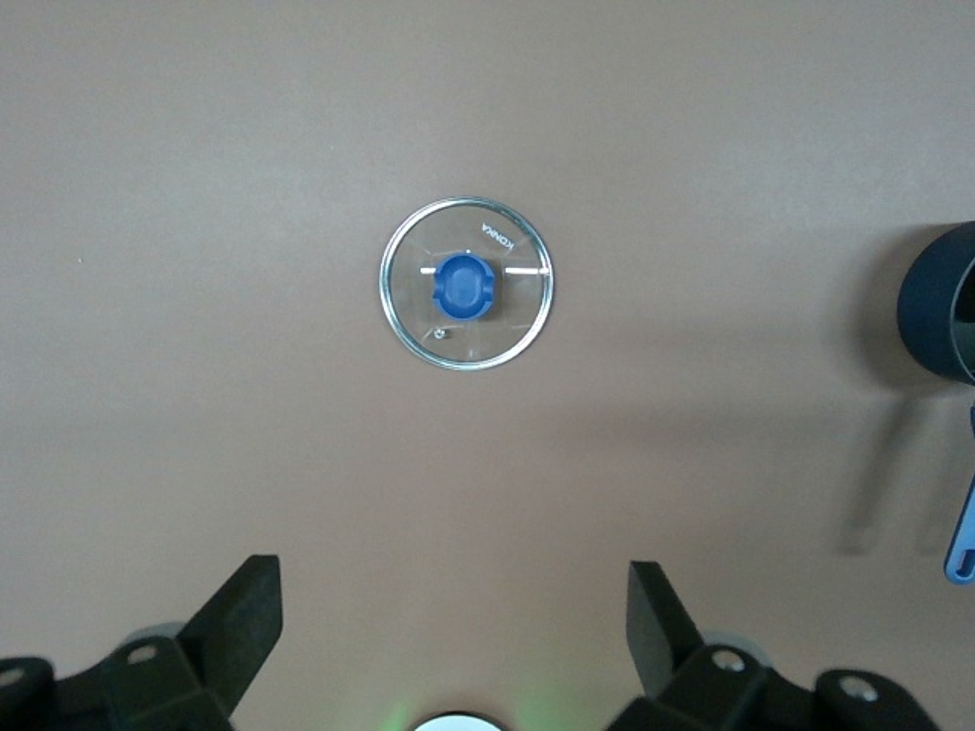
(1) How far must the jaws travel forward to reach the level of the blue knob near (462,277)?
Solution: The along-axis distance from the fingertips to the blue knob near (462,277) works out to 0.376m.
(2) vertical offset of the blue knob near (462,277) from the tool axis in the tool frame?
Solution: From the hand camera's perspective, the blue knob near (462,277) is offset from the gripper centerline by 0.114m up.
